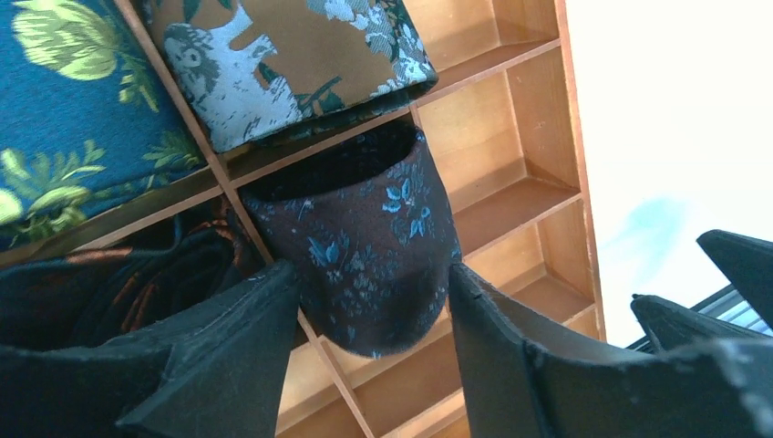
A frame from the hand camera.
The straight-line distance between the gripper tips and the thin divider at x=183, y=107 is 8.8 cm.
